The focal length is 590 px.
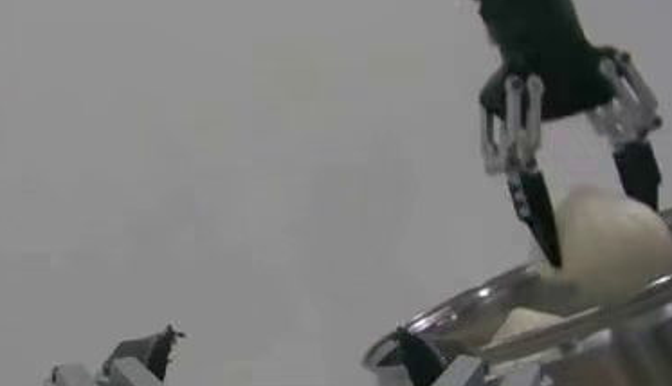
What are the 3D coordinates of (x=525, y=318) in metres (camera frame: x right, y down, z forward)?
(0.147, 0.099, 0.489)

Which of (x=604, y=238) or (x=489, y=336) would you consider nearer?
(x=604, y=238)

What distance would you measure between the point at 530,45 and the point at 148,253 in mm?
469

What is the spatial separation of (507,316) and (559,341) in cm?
23.7

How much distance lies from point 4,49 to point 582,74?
24.01 inches

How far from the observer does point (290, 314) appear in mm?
681

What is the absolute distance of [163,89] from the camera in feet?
2.249

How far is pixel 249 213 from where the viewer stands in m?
0.687

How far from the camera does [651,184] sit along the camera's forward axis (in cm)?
39.0

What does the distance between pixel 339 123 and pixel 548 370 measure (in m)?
0.465

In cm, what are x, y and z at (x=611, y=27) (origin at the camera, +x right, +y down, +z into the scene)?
(35.1, -21.2, 81.9)

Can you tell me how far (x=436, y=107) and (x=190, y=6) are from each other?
32.5 centimetres

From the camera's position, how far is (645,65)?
0.821 metres

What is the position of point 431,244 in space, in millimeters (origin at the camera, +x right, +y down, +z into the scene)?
(110, 61, 722)

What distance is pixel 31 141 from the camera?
0.646 meters

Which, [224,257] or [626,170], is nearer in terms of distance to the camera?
[626,170]

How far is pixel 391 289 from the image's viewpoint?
0.707 meters

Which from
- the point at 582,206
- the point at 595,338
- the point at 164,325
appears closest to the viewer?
the point at 595,338

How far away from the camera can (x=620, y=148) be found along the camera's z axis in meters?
0.388

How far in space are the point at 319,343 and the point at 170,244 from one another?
0.207 m

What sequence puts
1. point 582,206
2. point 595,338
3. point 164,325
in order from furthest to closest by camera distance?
point 164,325 → point 582,206 → point 595,338

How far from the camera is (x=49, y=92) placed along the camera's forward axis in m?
0.656

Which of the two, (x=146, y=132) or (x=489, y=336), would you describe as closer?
(x=489, y=336)
